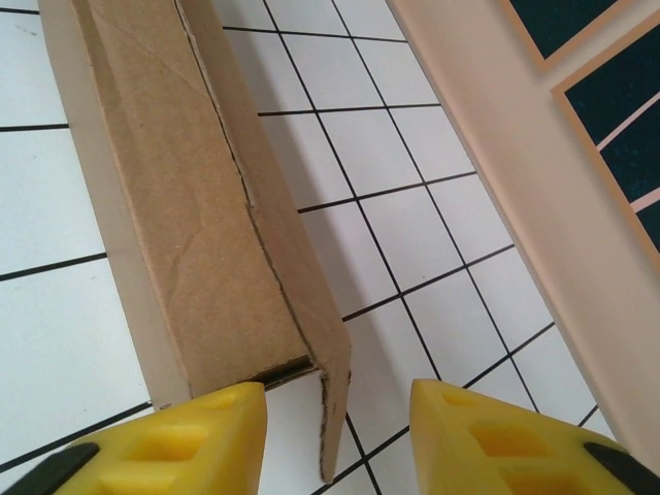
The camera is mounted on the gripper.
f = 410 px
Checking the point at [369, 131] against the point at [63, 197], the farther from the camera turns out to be the point at [369, 131].
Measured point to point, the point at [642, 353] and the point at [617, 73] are 29.6 cm apart.
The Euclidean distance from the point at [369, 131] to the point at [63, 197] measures 29.1 cm.
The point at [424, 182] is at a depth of 44.7 cm.
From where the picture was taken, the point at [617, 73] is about 40.2 cm away.
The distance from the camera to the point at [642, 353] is 44.0 cm.
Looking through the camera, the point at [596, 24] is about 40.5 cm away.
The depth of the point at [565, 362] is 45.1 cm.
